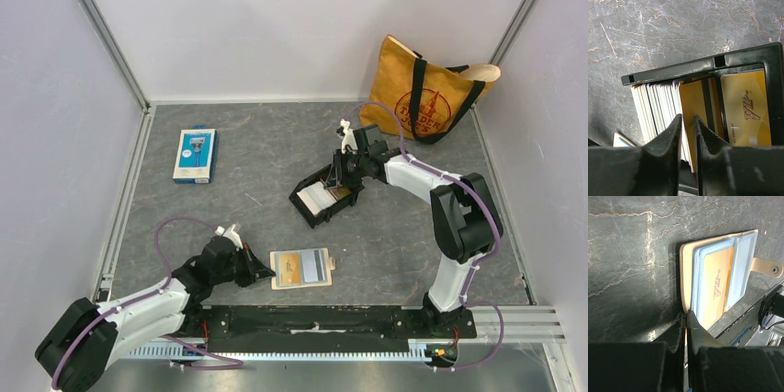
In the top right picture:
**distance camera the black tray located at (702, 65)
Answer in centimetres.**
10.9 cm

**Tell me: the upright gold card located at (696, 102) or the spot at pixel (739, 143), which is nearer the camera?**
the upright gold card located at (696, 102)

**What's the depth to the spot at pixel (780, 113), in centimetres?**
9.2 cm

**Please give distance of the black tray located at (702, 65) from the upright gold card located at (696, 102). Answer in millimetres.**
57 mm

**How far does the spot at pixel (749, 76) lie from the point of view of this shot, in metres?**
0.160 m

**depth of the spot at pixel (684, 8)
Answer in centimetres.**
19.1 cm

